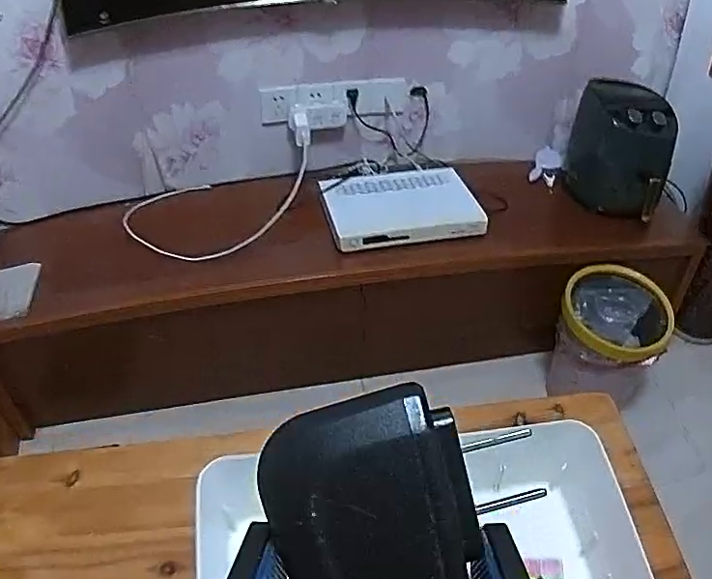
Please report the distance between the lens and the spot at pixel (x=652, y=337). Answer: 1140 mm.
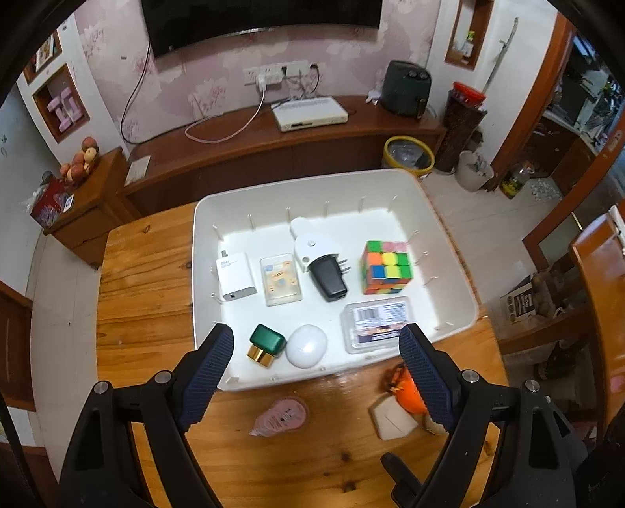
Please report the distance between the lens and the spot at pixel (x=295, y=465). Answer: 209 mm.
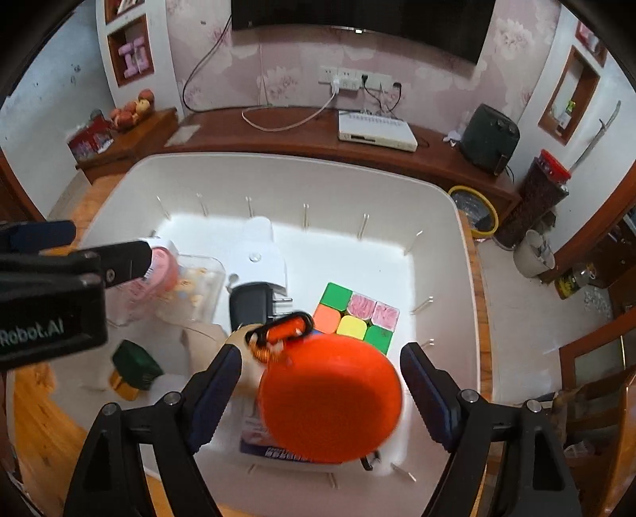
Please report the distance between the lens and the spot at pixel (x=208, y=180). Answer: 204 mm.
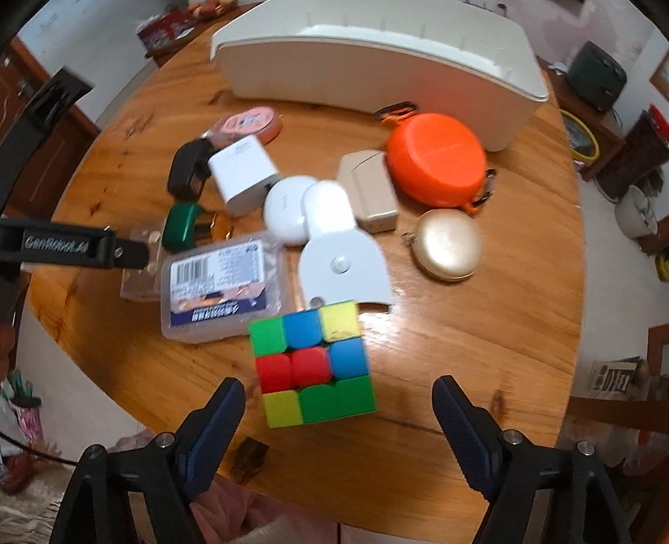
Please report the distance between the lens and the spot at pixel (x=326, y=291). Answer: 160 mm.
